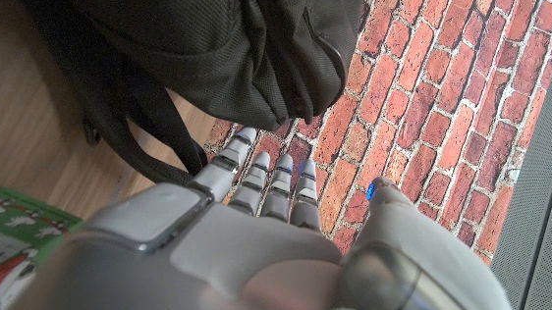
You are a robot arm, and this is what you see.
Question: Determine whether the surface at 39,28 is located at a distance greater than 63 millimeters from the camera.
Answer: yes

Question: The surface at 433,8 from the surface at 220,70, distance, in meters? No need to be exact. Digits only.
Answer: 0.76

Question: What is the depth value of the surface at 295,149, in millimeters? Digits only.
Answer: 582

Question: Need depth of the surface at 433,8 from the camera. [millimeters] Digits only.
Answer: 611

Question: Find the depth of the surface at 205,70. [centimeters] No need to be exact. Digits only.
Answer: 13

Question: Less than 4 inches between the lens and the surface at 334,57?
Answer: no

